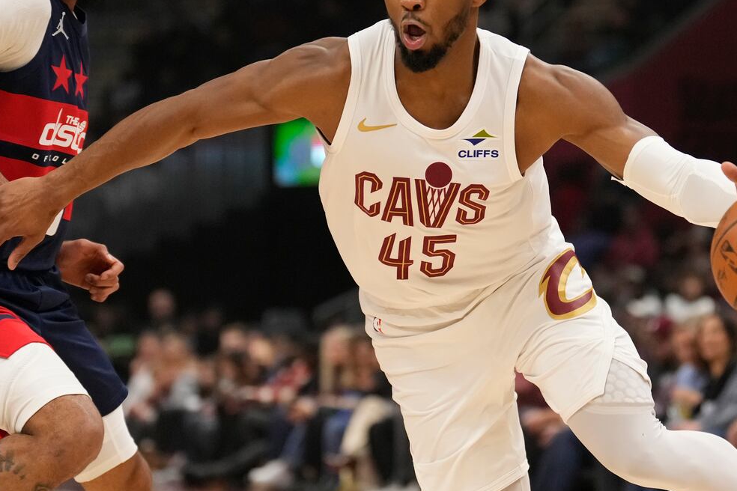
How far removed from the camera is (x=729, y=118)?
18508mm

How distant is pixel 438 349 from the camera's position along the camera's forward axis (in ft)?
14.8

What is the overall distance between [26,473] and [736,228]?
2020 mm

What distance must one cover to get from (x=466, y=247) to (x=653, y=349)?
20.8 ft

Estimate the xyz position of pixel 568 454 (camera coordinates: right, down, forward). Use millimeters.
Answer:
(1278, 1340, 9738)

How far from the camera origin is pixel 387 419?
37.7 feet

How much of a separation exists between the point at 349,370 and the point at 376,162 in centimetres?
812

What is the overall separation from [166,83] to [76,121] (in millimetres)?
14991

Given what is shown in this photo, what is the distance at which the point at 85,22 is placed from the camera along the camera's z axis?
482 centimetres

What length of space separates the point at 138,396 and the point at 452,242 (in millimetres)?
10357

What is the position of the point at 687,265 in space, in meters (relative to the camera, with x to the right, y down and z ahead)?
(2.73, 0.17, 12.92)

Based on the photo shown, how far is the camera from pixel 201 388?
13.7 metres

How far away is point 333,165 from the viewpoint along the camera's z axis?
14.5ft

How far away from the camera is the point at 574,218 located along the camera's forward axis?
1714 centimetres

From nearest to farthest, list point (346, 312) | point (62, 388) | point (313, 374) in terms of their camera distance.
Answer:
point (62, 388)
point (313, 374)
point (346, 312)

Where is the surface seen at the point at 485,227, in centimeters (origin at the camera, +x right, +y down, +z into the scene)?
(34, -5, 439)

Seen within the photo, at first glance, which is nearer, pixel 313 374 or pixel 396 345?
pixel 396 345

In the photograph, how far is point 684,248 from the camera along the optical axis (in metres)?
14.5

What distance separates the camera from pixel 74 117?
459cm

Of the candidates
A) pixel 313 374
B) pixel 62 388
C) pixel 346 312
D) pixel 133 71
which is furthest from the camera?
pixel 133 71

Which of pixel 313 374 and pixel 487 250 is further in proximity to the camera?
pixel 313 374

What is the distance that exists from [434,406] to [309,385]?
8480 mm
